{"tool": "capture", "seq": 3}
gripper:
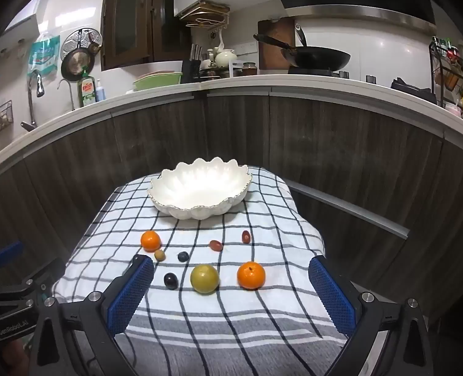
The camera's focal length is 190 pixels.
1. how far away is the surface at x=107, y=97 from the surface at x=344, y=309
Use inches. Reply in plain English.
Around 53.4 in, point to point.
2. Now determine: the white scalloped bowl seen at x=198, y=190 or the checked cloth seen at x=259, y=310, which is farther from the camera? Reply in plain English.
The white scalloped bowl, it's more distant.
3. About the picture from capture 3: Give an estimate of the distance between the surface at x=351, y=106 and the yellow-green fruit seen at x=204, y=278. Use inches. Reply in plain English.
Around 21.9 in.
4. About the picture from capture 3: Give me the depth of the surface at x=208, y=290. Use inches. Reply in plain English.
That's 10.3 in.
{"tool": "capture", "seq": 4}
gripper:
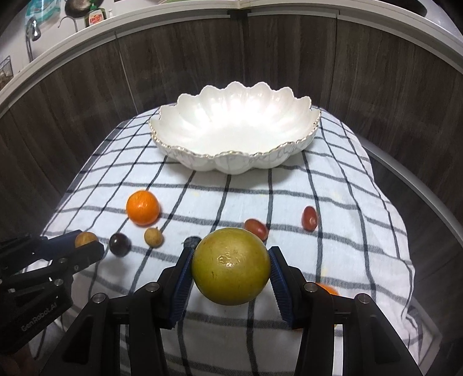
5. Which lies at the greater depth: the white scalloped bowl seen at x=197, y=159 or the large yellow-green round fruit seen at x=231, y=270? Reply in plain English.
The white scalloped bowl is further away.
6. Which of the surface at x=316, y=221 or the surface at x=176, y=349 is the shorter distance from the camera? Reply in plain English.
The closer one is the surface at x=176, y=349.
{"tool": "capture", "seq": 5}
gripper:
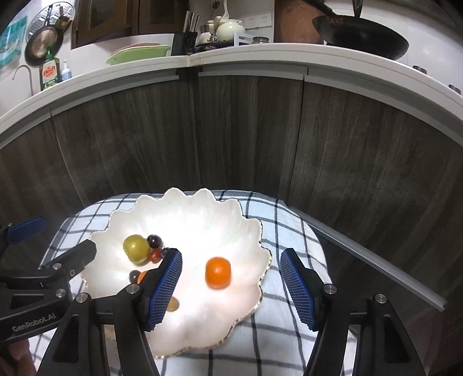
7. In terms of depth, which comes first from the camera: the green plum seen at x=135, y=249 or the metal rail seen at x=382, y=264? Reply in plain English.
The closer one is the green plum.
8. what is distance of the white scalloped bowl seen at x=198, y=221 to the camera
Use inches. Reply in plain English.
Roughly 13.2 in.
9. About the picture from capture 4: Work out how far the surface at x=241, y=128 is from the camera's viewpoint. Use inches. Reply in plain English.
I'd estimate 14.1 in.
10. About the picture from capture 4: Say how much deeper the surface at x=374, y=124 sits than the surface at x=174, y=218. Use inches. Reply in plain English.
Estimated 5.2 in.
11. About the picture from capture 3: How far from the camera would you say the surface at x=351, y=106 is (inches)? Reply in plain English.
The surface at x=351, y=106 sits about 16.7 in away.
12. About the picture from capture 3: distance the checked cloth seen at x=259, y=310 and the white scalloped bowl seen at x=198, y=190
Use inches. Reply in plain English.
Looks like 15.9 in.
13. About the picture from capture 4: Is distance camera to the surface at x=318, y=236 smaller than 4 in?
no
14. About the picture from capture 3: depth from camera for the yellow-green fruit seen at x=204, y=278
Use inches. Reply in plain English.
Close to 10.3 in.
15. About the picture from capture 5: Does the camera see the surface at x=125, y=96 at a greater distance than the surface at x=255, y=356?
yes
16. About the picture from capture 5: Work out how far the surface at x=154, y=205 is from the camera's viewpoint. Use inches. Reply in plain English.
About 13.3 in.
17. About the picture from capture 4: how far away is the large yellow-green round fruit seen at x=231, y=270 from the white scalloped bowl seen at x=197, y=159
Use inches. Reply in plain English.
Roughly 6.2 in.
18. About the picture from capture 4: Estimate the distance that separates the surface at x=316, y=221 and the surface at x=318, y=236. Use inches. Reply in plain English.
Straight line: 0.7 in.
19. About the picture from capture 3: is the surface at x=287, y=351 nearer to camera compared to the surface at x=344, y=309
no
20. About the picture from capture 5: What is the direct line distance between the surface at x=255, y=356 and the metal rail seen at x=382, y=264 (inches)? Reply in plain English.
Roughly 14.3 in in a straight line.
